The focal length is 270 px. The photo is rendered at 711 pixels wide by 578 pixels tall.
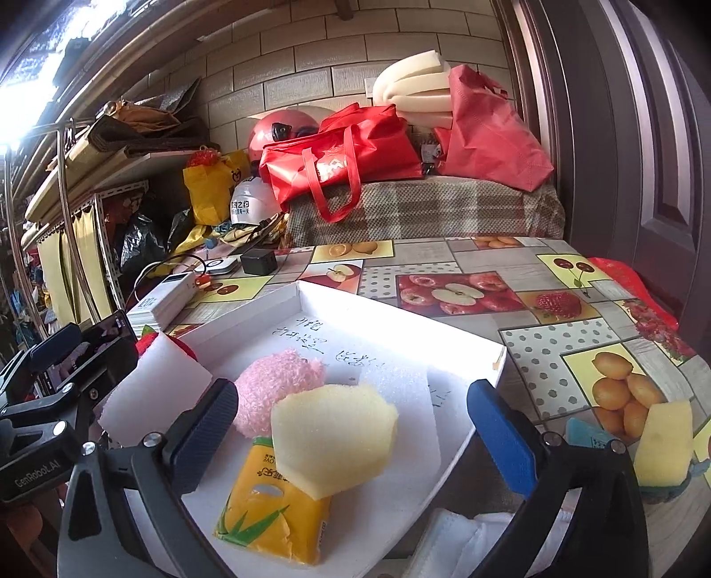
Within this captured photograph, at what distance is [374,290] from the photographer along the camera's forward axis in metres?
0.38

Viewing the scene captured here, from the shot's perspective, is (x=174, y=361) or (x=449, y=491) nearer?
(x=449, y=491)

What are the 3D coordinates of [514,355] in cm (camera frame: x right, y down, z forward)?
(15.5, 5.2, 22.5)

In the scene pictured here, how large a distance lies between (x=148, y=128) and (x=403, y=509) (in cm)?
111.4

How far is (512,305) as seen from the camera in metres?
0.30

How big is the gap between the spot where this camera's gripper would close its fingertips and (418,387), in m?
0.10

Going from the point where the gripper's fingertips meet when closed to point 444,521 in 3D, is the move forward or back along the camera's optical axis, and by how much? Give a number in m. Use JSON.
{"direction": "back", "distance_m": 0.041}

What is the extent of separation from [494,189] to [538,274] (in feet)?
0.94

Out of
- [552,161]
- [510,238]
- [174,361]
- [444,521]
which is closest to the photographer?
[444,521]

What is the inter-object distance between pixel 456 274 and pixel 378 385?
252 millimetres

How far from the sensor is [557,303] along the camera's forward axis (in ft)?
0.93

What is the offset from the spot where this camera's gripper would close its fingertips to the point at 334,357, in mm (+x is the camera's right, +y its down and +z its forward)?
(-18, 16, 125)

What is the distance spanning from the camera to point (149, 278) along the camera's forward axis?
92.8cm

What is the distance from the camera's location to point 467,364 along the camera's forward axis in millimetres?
199

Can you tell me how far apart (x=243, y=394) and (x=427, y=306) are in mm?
232

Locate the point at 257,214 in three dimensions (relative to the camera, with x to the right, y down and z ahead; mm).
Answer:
(-289, -267, 776)

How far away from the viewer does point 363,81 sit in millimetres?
748

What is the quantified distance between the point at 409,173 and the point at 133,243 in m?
0.95

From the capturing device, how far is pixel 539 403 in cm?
17.1

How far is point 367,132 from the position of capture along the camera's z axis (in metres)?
0.55

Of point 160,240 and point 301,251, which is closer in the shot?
point 301,251

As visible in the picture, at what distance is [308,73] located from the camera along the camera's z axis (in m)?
0.75

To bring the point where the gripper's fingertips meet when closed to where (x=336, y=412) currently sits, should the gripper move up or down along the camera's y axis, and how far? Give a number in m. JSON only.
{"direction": "down", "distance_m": 0.020}

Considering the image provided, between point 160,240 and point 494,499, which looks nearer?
point 494,499

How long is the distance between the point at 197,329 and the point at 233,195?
70.3 centimetres

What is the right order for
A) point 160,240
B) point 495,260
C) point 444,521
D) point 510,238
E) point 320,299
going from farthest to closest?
point 160,240 → point 510,238 → point 495,260 → point 320,299 → point 444,521

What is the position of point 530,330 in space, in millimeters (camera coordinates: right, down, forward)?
(192, 31, 249)
